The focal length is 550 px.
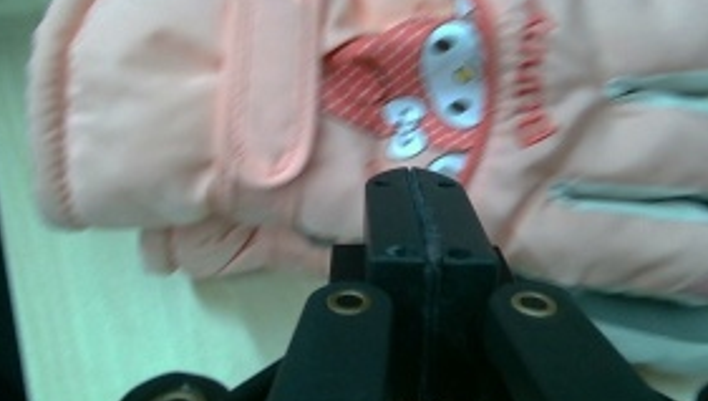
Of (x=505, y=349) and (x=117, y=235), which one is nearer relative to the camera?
(x=505, y=349)

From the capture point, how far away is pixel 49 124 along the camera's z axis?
0.147m

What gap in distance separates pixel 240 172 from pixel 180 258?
0.161 ft

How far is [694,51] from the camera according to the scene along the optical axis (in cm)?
12.4

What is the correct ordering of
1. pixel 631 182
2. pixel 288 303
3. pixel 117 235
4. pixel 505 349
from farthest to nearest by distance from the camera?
pixel 117 235, pixel 288 303, pixel 631 182, pixel 505 349

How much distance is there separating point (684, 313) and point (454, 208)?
0.096m

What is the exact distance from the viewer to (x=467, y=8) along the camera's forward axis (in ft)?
0.462

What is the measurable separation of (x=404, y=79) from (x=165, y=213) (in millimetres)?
76

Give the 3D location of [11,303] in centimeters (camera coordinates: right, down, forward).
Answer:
(-18.0, 5.4, 28.9)

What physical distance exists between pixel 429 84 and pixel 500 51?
2.0cm

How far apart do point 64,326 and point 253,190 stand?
0.363 ft

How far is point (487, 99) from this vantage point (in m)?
0.143

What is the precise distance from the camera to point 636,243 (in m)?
0.127

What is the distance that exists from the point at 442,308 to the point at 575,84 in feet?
0.293

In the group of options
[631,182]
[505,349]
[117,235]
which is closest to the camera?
[505,349]

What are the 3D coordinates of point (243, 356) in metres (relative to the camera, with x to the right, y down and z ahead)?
(-0.037, 0.053, 0.188)

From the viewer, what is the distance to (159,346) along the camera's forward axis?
0.195 m

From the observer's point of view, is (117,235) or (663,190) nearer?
(663,190)

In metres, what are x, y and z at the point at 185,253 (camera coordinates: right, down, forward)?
(-0.054, 0.017, 0.177)

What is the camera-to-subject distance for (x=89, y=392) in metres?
0.191

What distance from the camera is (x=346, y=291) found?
74 mm

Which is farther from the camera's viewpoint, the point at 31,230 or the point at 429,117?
the point at 31,230

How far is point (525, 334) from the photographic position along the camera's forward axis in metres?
0.066
